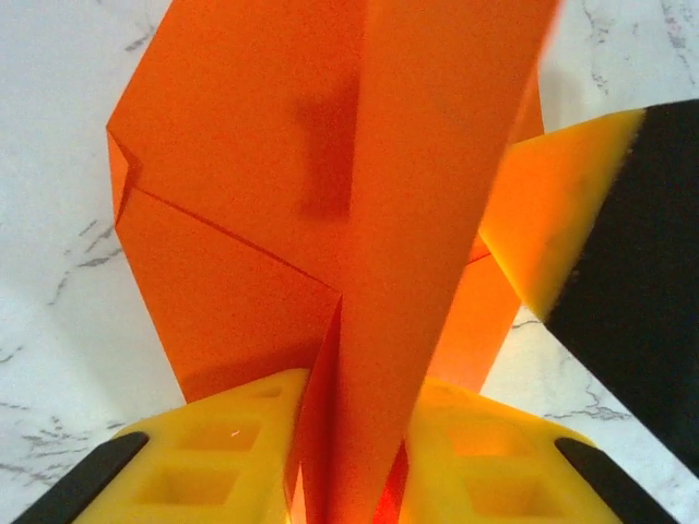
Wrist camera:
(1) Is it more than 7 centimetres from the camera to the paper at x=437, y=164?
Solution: no
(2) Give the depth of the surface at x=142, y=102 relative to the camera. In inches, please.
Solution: 3.1 inches
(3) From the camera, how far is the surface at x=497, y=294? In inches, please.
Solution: 4.2 inches
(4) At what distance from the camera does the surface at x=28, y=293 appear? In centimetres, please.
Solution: 7.8 centimetres
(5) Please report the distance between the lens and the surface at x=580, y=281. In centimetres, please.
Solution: 6.7 centimetres
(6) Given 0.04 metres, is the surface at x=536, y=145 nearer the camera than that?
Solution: no
